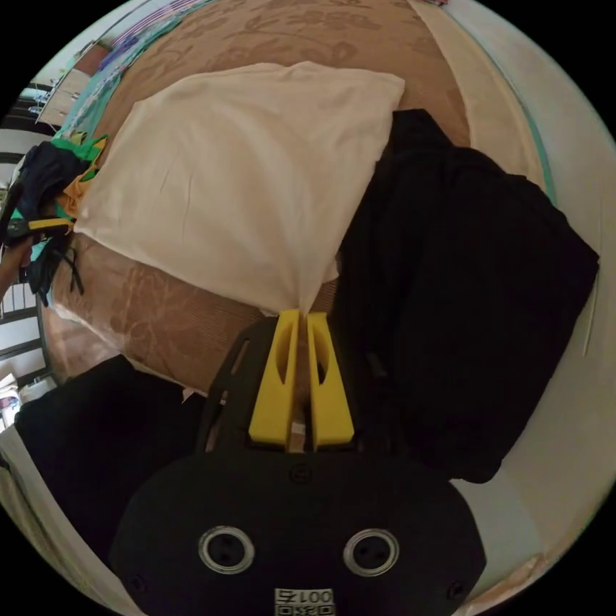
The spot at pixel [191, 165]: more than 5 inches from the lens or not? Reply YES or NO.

YES

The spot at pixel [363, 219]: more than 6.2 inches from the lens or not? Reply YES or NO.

YES

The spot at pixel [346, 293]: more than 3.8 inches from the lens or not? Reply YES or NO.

YES

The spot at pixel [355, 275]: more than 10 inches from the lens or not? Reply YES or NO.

NO

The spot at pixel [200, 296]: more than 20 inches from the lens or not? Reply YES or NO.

NO

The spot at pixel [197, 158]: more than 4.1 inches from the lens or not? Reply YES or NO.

YES

